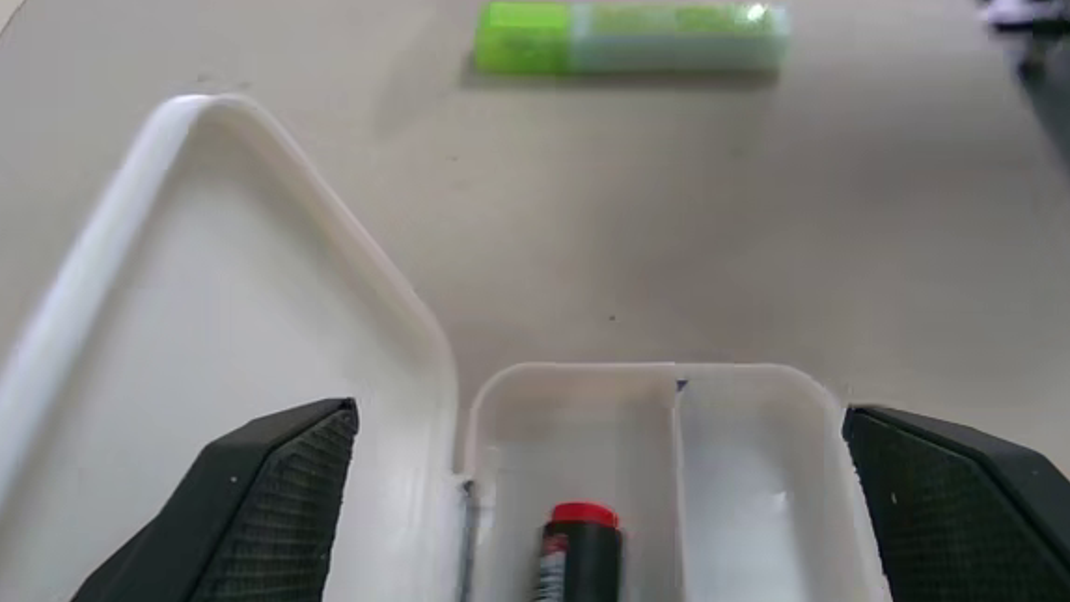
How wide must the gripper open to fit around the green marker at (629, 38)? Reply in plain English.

Just about 2.6 centimeters.

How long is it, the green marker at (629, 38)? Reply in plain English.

Roughly 11.6 centimeters.

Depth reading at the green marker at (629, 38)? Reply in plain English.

Its depth is about 27.3 centimeters.

